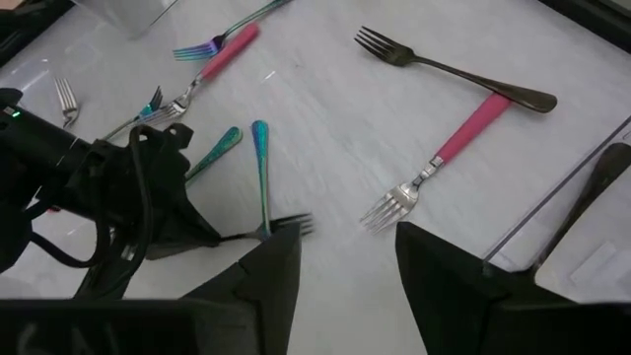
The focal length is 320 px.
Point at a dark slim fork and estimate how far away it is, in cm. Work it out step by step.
Pixel: (397, 54)
Edges: (355, 37), (552, 109)
Size in pixels = sqrt((552 - 355)^2 + (109 - 37)^2) = 210 px
Real size: about 21.3 cm
Depth = focal length * real size / size in pixels = 320 * 21.3 / 210 = 32.5 cm
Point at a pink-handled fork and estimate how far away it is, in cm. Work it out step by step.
Pixel: (395, 205)
Edges: (369, 230), (503, 96)
Size in pixels = sqrt((503 - 369)^2 + (230 - 96)^2) = 190 px
Real size: about 18.1 cm
Depth = focal length * real size / size in pixels = 320 * 18.1 / 190 = 30.5 cm
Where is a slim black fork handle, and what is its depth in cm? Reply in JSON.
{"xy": [535, 100], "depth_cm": 28.9}
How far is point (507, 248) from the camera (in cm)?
27.4
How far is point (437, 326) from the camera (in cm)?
7.7
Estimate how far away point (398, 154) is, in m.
0.321
